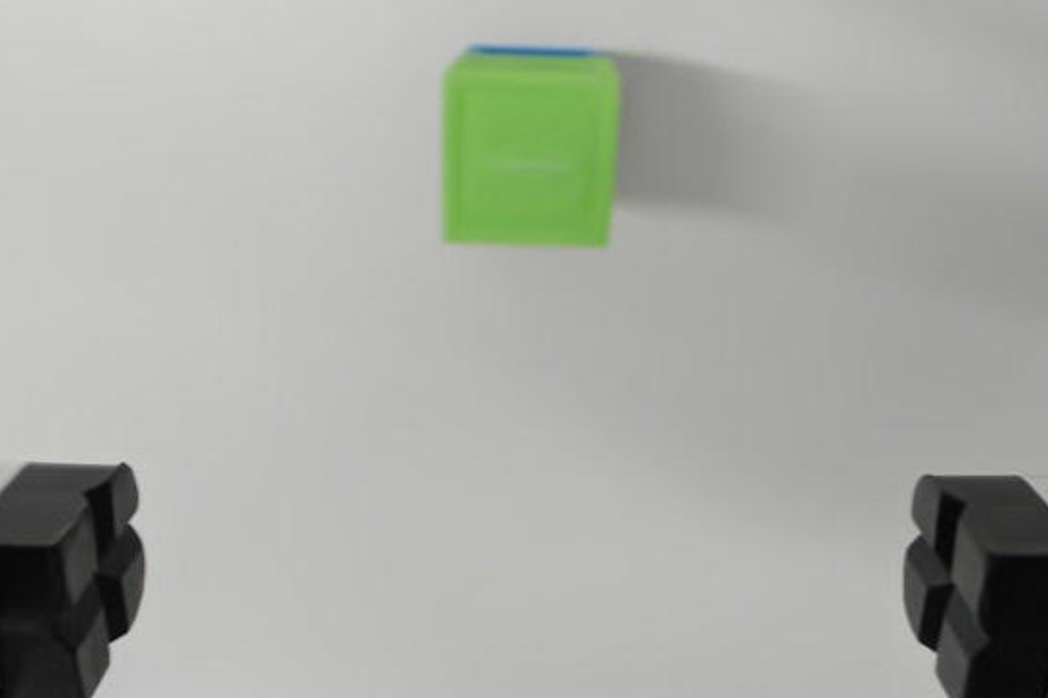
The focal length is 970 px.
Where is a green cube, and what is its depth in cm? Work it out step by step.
Position in the image: (532, 114)
Endpoints: (444, 144), (615, 149)
Size in the image = √((615 - 444)² + (149 - 144)²) = 171 px
Physical size ≈ 5.3 cm
Distance from the camera = focal length × physical size / size in the image = 970 × 5.3 / 171 = 30.1 cm
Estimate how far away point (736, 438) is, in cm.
44.0
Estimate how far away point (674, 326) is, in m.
0.425
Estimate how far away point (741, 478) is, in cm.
44.6
